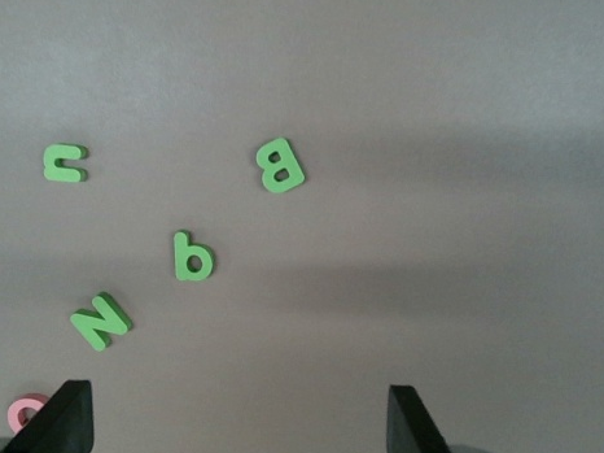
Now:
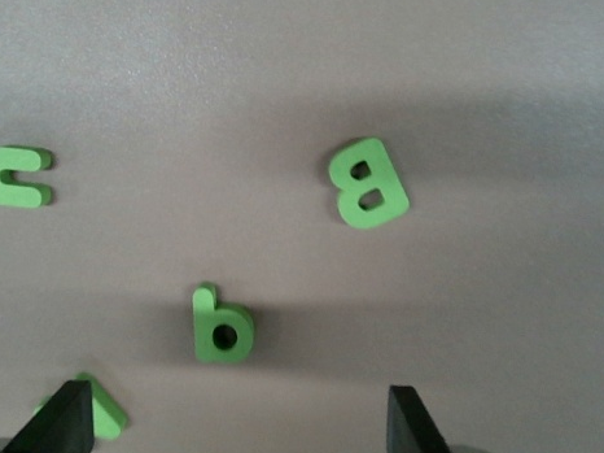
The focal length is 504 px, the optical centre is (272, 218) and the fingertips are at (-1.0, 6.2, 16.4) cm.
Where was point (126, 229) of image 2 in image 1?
[132, 195]
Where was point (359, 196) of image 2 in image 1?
[274, 173]
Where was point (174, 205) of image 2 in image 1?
[162, 180]
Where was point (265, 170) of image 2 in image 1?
[218, 158]
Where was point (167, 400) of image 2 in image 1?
[158, 308]
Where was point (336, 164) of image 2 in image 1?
[260, 153]
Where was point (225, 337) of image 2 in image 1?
[194, 264]
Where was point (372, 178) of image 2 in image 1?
[281, 162]
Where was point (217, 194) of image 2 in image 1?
[188, 173]
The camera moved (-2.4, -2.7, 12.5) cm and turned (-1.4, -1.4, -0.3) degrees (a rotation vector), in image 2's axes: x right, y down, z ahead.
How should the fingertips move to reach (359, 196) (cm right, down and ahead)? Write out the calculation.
Same point in image 1: (274, 173)
Lens distortion: small
Without the rotation = (274, 173) rotated by (1.4, 1.4, 0.3) degrees = (287, 161)
Shift in x = 287 − 359 = -72 px
Pixels from centre = 287 − 272 = 15 px
Depth = (focal length × move right − pixels from centre × move ahead) / shift = (504 × (-2.4) − 15 × 12.5) / (-72) = (-1209.6 − 187.5) / (-72) = -1397.1 / (-72) = 19.4 cm
Right of the camera = (x − centre x) × depth / focal length = (359 − 272) × 19.4 / 504 = 3.3 cm
Down from the camera = (y − centre y) × depth / focal length = (196 − 218) × 19.4 / 504 = -0.8 cm
Offset = (right, down, depth) − fingertips = (3.3, -0.8, 19.4) − (-1.0, 6.2, 16.4) = (4.3, -7.0, 3.0) cm
Would the fingertips close on that exact spot? no
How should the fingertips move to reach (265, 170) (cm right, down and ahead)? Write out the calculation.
Same point in image 1: (218, 158)
Lens distortion: small
Without the rotation = (218, 158) rotated by (1.4, 1.4, 0.3) degrees = (231, 145)
Shift in x = 231 − 265 = -34 px
Pixels from centre = 231 − 272 = -41 px
Depth = (focal length × move right − pixels from centre × move ahead) / shift = (504 × (-2.4) − (-41) × 12.5) / (-34) = (-1209.6 − (-512.5)) / (-34) = -697.1 / (-34) = 20.5 cm
Right of the camera = (x − centre x) × depth / focal length = (265 − 272) × 20.5 / 504 = -0.3 cm
Down from the camera = (y − centre y) × depth / focal length = (170 − 218) × 20.5 / 504 = -2.0 cm
Offset = (right, down, depth) − fingertips = (-0.3, -2.0, 20.5) − (-1.0, 6.2, 16.4) = (0.7, -8.2, 4.1) cm
Would the fingertips close on that exact spot? no
